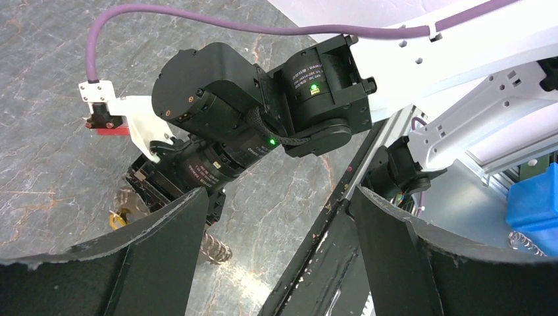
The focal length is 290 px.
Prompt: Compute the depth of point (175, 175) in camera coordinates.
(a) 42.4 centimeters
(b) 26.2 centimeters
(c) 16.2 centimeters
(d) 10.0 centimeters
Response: b

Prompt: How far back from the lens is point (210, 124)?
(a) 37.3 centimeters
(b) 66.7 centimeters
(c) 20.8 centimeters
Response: c

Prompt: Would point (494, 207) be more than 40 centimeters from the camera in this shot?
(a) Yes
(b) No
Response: a

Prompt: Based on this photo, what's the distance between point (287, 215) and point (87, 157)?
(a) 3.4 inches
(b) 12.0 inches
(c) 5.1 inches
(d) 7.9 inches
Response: b

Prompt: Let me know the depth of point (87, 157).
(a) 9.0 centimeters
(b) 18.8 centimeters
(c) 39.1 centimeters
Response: c

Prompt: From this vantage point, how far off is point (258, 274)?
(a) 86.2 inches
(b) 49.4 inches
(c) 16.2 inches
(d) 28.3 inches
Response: c

